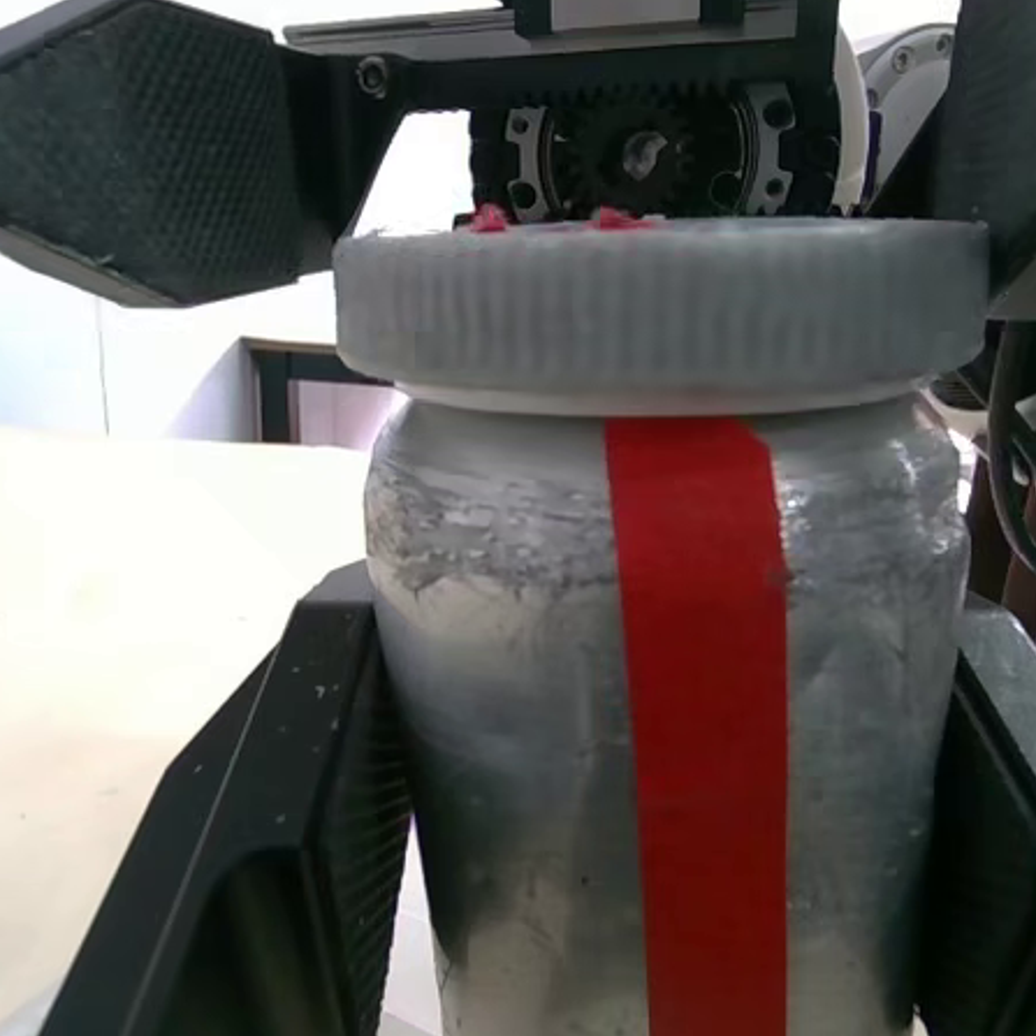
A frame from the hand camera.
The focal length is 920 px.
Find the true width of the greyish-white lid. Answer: 1.1cm
